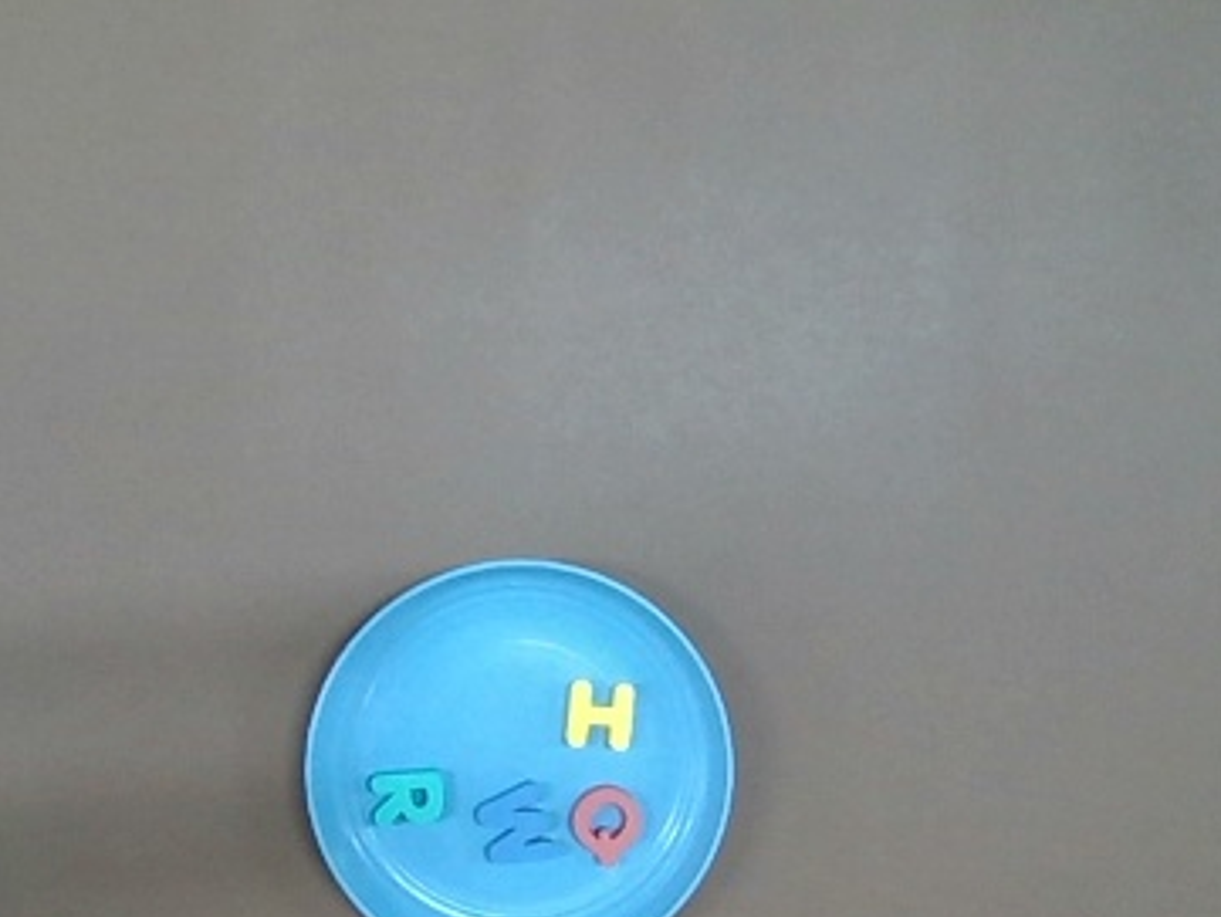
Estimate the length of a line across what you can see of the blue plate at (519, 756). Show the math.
Physical span ≈ 19.7 cm
Opposite edges: (306, 769), (732, 769)
Apparent span = 732 - 306 = 426 px
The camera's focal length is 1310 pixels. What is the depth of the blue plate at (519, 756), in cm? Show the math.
Distance from the camera = focal length × physical span / apparent span = 1310 × 19.7 / 426 = 60.6 cm
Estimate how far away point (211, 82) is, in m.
0.596
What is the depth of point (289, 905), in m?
0.634
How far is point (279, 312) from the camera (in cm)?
60.6
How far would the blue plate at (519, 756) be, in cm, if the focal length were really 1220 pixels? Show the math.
Distance from the camera = focal length × physical span / apparent span = 1220 × 19.7 / 426 = 56.4 cm
